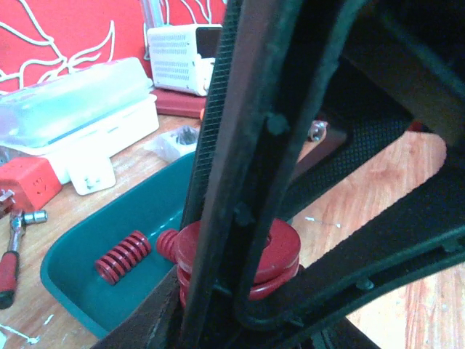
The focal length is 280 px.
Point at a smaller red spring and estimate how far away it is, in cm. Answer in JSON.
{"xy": [122, 256], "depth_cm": 28.6}
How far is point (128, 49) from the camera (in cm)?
72.5
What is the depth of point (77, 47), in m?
0.61
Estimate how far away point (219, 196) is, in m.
0.04
